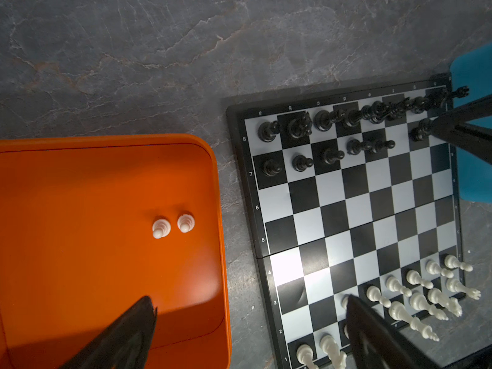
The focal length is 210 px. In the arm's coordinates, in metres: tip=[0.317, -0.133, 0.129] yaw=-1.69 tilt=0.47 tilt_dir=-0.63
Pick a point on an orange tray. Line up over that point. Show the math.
Orange tray: pixel (61, 255)
Where the gripper would land: (227, 252)
Offset right in the image ~ -0.136 m
Offset up in the image ~ -0.009 m
Image right, in the arm's axes = (cos(yaw), sin(yaw)) = (cos(-1.69), sin(-1.69)) = (-0.119, -0.993)
Image up, in the arm's axes = (-sin(yaw), cos(yaw)) = (0.993, -0.119)
Move = offset right * image right + offset up * image up = -0.136 * (-0.119, -0.993) + (-0.009) * (0.993, -0.119) = (0.007, 0.136) m
Goal = tip + move = (0.317, -0.133) + (0.007, 0.136) = (0.324, 0.003) m
Length of the move = sqrt(0.007**2 + 0.136**2) = 0.136 m
Lined up before the move (within 0.02 m)? 0.136 >= 0.02, so no
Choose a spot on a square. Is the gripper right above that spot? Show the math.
Square: pixel (303, 196)
Where the gripper would land: (227, 252)
Offset right in the image ~ 0.084 m
Offset up in the image ~ 0.035 m
Image right, in the arm's axes = (cos(yaw), sin(yaw)) = (cos(-1.69), sin(-1.69)) = (-0.119, -0.993)
Image up, in the arm's axes = (-sin(yaw), cos(yaw)) = (0.993, -0.119)
Move = offset right * image right + offset up * image up = 0.084 * (-0.119, -0.993) + 0.035 * (0.993, -0.119) = (0.025, -0.088) m
Goal = tip + move = (0.317, -0.133) + (0.025, -0.088) = (0.342, -0.221) m
Length of the move = sqrt(0.025**2 + (-0.088)**2) = 0.091 m
Lined up (within 0.02 m)? 0.091 >= 0.02, so no
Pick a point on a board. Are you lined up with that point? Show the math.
Board: pixel (352, 222)
Where the gripper would land: (227, 252)
Offset right in the image ~ 0.145 m
Offset up in the image ~ 0.006 m
Image right, in the arm's axes = (cos(yaw), sin(yaw)) = (cos(-1.69), sin(-1.69)) = (-0.119, -0.993)
Image up, in the arm's axes = (-sin(yaw), cos(yaw)) = (0.993, -0.119)
Move = offset right * image right + offset up * image up = 0.145 * (-0.119, -0.993) + 0.006 * (0.993, -0.119) = (-0.011, -0.145) m
Goal = tip + move = (0.317, -0.133) + (-0.011, -0.145) = (0.306, -0.278) m
Length of the move = sqrt((-0.011)**2 + (-0.145)**2) = 0.145 m
Lined up (within 0.02 m)? 0.145 >= 0.02, so no
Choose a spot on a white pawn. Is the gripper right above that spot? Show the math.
White pawn: pixel (454, 286)
Where the gripper would land: (227, 252)
Offset right in the image ~ 0.296 m
Offset up in the image ~ -0.077 m
Image right, in the arm's axes = (cos(yaw), sin(yaw)) = (cos(-1.69), sin(-1.69)) = (-0.119, -0.993)
Image up, in the arm's axes = (-sin(yaw), cos(yaw)) = (0.993, -0.119)
Move = offset right * image right + offset up * image up = 0.296 * (-0.119, -0.993) + (-0.077) * (0.993, -0.119) = (-0.112, -0.285) m
Goal = tip + move = (0.317, -0.133) + (-0.112, -0.285) = (0.205, -0.418) m
Length of the move = sqrt((-0.112)**2 + (-0.285)**2) = 0.306 m
Lined up (within 0.02 m)? 0.306 >= 0.02, so no
